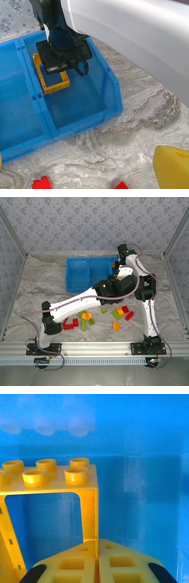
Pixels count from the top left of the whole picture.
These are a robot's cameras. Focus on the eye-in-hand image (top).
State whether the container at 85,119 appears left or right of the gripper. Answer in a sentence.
To grasp the container at 85,119, the jaws have to slide right.
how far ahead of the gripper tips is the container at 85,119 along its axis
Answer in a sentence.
The remaining forward travel before the fingers are even with the container at 85,119 is 22.9 centimetres.
